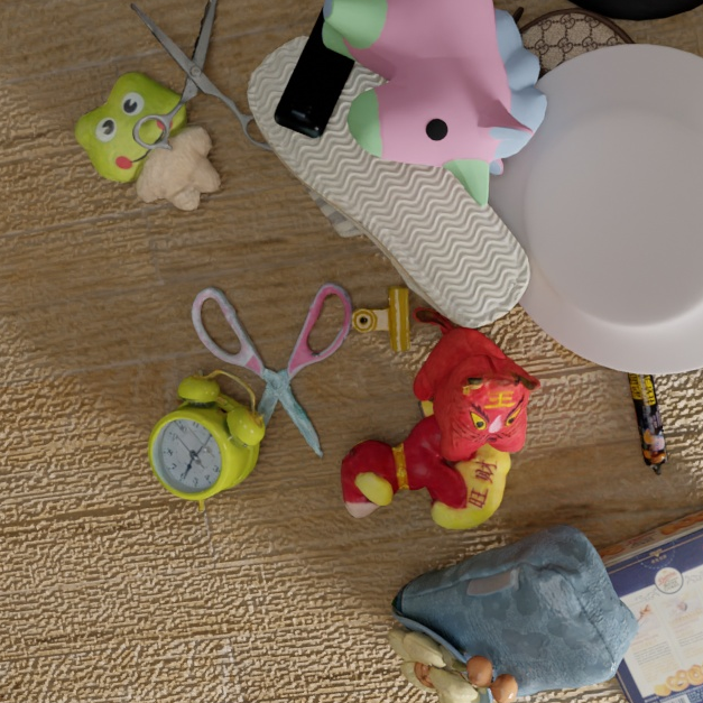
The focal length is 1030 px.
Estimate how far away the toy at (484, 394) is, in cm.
79.0
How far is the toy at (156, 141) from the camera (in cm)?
83.1
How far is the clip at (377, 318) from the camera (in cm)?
83.4
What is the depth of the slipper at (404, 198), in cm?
80.3
